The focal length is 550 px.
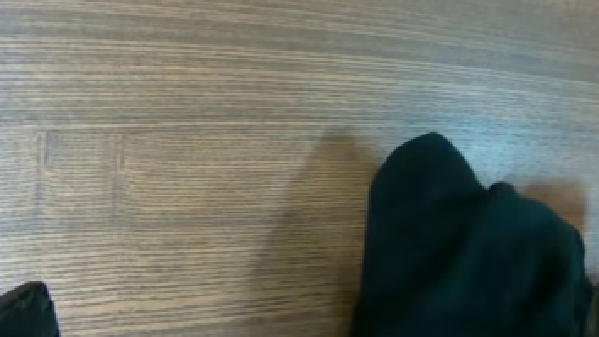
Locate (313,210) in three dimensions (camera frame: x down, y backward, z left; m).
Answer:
(0.024, -0.328, -0.009)

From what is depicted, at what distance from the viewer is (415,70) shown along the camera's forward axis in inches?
13.77

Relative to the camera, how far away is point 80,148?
28.5 cm

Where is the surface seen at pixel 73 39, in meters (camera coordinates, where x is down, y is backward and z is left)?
(-0.066, -0.282, 0.116)

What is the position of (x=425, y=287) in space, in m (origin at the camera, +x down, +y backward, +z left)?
(0.065, -0.310, -0.070)

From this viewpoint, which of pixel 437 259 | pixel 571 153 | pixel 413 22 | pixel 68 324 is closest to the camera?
pixel 68 324

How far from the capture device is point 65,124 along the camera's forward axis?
282 mm

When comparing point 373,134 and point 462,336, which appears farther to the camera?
point 373,134

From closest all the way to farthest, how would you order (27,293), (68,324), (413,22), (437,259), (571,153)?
(27,293) < (68,324) < (437,259) < (413,22) < (571,153)

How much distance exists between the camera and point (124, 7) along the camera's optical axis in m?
0.29

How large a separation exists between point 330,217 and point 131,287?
11.6 cm

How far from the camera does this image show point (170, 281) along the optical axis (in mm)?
301

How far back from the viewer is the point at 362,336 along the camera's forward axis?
321 mm

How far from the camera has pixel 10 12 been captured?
27.3 cm

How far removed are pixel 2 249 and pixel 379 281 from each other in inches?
7.68

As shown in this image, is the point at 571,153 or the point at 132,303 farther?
the point at 571,153

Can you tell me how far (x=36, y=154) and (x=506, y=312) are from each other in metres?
0.26

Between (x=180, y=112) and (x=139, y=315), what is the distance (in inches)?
4.24

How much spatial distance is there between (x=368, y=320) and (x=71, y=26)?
0.741 feet

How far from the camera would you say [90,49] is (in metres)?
0.28

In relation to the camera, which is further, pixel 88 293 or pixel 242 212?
pixel 242 212

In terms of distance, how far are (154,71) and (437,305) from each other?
0.20 meters

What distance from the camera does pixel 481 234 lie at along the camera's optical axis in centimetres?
30.9
